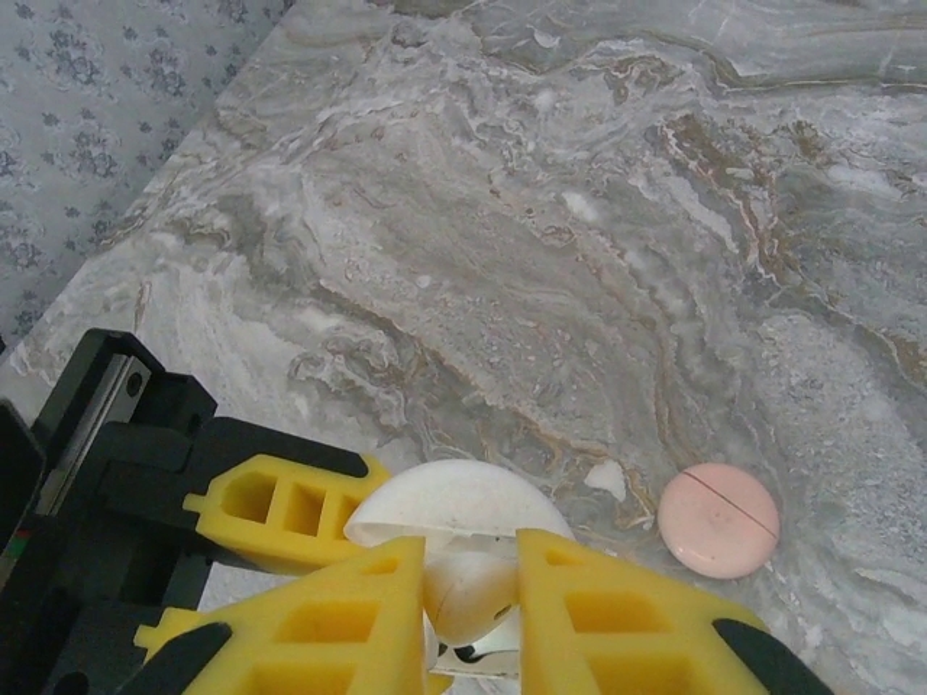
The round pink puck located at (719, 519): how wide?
2.0 inches
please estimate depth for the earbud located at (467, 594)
3.6 inches
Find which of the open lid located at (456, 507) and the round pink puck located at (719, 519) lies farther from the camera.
the round pink puck
